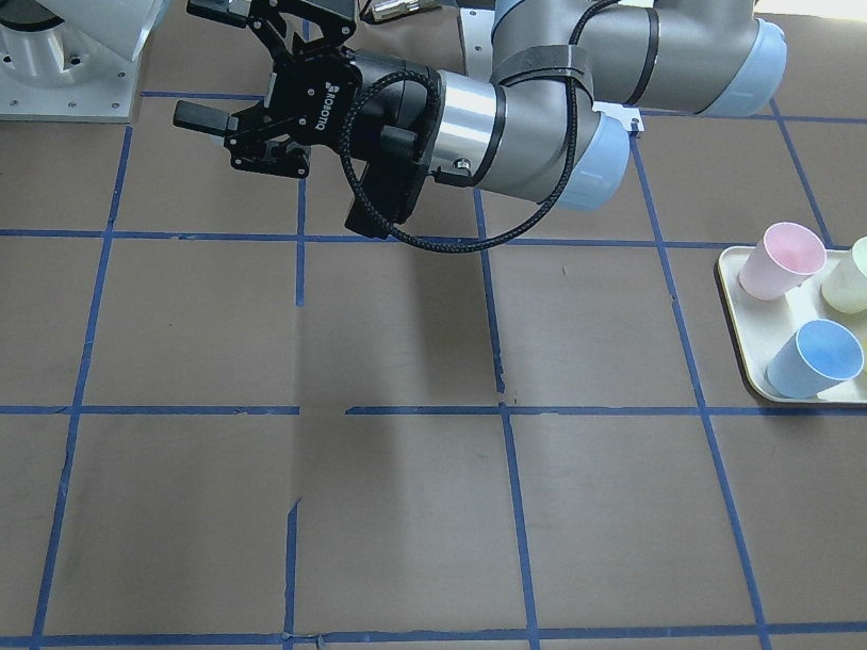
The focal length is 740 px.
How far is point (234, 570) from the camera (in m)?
0.77
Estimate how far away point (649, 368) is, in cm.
89.9
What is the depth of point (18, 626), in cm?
72.7
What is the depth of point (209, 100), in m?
1.08
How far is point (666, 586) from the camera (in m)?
0.77
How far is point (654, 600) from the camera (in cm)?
76.8
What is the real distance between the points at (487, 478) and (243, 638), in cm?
30.4
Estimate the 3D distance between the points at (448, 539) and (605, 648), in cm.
18.4
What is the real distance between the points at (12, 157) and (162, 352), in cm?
37.6
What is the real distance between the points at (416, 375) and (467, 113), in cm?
42.7
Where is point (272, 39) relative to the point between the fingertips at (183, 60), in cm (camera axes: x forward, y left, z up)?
-2.8, -6.3, 0.4
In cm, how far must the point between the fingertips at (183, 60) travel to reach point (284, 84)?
7.1
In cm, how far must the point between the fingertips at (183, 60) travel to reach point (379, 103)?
13.7
